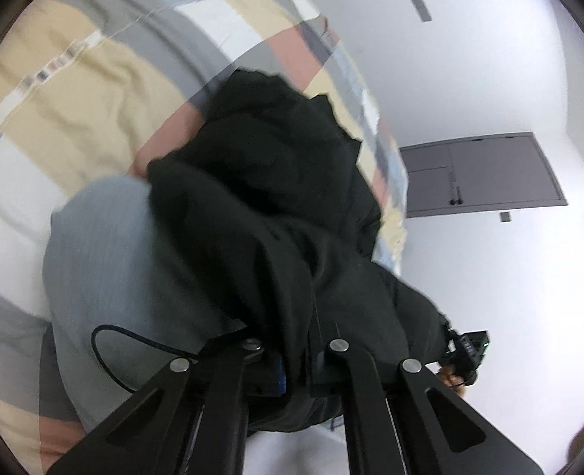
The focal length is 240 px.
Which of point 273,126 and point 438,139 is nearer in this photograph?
point 273,126

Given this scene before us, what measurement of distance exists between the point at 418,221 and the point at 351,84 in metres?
1.24

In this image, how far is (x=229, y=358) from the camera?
69 mm

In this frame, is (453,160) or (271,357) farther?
(453,160)

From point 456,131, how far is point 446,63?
2.315ft

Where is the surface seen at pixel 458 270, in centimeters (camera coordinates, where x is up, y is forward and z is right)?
(-21.9, 127.2, 110.3)

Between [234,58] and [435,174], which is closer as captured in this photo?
[234,58]

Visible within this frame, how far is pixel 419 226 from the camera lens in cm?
160.1

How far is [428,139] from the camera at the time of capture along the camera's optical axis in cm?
187.9

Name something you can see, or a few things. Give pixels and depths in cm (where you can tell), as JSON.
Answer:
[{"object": "large black puffer jacket", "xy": [267, 200], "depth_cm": 28.8}, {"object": "grey door", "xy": [481, 173], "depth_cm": 142.2}, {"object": "checked bedspread", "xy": [86, 100]}, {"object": "black cable", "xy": [145, 340]}]

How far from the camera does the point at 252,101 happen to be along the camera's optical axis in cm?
28.8

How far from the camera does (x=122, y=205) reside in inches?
4.29

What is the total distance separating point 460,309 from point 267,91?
154.1 cm

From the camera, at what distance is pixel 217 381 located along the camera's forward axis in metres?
0.06

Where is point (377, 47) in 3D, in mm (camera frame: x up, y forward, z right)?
(1471, 1285, 655)

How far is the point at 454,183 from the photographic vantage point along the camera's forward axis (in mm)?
1563

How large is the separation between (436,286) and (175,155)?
1593 millimetres

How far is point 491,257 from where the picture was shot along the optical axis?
3.772 feet
